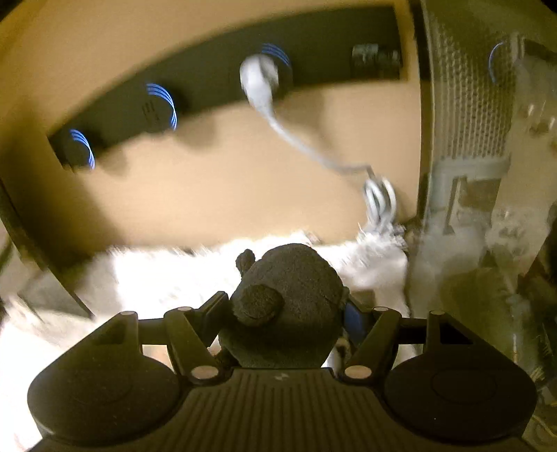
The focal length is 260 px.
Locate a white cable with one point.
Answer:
(295, 142)

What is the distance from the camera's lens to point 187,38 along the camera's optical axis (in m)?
0.207

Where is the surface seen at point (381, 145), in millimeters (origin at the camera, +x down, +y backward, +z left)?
(-112, -295, -128)

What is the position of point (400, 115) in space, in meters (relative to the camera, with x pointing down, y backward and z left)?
(-0.142, -0.264, -0.145)

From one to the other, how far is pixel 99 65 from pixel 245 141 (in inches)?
9.03

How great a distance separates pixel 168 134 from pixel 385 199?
0.947 ft

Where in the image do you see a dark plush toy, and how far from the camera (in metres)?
(289,306), 0.110 metres

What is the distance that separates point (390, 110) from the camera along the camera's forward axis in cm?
26.2

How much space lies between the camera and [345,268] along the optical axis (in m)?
0.380

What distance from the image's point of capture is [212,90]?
0.800 ft

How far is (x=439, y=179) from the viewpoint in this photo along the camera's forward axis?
0.233 meters

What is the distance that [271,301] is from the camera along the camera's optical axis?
108 mm

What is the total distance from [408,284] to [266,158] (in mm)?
254

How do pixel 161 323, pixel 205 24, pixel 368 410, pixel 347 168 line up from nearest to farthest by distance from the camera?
pixel 368 410 → pixel 161 323 → pixel 205 24 → pixel 347 168

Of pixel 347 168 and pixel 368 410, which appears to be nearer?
pixel 368 410

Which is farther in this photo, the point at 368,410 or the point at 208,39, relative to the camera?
the point at 208,39

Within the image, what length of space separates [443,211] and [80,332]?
71.6cm

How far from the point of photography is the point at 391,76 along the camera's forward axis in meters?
0.226

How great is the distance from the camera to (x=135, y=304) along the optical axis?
1.441ft
